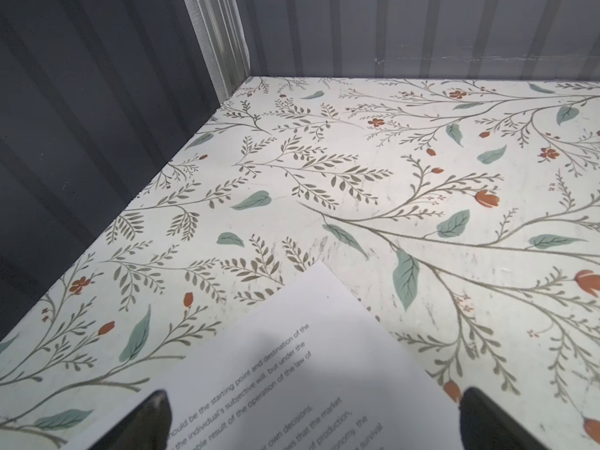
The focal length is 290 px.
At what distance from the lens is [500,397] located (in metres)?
0.125

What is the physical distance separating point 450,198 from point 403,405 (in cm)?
13.8

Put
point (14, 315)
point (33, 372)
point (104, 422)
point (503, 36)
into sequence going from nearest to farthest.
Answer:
point (104, 422) < point (33, 372) < point (14, 315) < point (503, 36)

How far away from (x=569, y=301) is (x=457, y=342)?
6.6 cm

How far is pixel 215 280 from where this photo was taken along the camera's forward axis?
195mm

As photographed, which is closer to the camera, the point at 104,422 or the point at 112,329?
the point at 104,422

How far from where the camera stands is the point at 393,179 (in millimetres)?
231

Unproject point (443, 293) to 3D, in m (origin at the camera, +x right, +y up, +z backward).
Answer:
(0.083, -0.037, -0.162)

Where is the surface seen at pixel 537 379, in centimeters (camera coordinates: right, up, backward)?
(11.0, -6.7, -12.7)

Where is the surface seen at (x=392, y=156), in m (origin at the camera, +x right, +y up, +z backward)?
(0.080, 0.054, -0.250)

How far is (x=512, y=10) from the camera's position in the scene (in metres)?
0.303

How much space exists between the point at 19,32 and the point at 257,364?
0.920 feet

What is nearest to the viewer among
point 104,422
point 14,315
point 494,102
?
point 104,422

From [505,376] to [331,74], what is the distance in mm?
390

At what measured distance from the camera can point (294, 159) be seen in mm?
269

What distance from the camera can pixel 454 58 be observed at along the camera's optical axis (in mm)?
350

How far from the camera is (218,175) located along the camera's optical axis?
0.270 metres

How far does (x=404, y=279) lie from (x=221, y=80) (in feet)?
1.256

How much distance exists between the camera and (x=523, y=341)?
0.139 meters

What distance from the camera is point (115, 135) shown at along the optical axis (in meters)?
0.301

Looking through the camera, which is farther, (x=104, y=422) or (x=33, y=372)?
(x=33, y=372)

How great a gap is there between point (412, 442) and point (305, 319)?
0.243 ft
